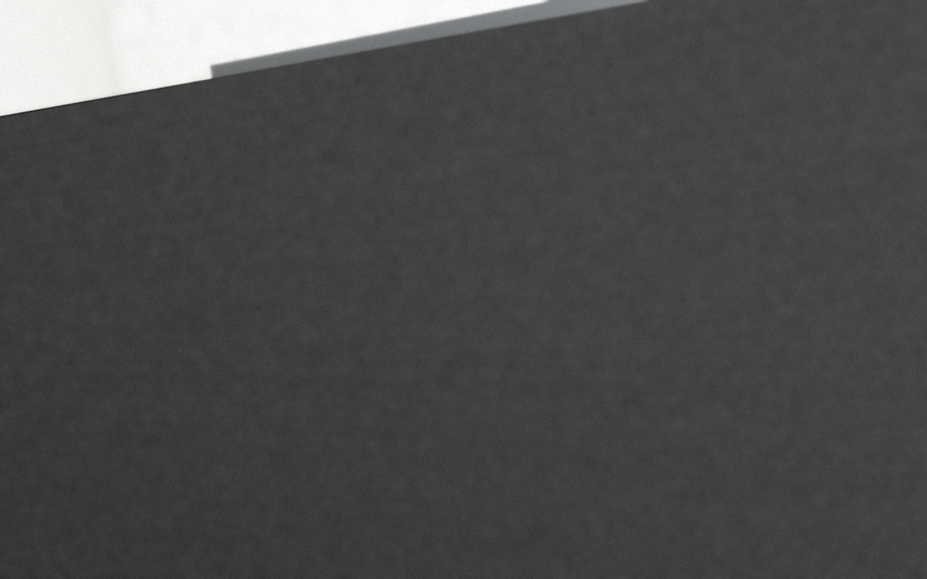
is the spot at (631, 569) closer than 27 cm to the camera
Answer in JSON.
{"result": true}
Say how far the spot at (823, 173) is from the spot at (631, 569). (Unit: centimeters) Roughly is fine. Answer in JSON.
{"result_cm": 6}
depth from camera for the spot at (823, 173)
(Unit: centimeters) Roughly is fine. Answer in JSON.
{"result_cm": 13}
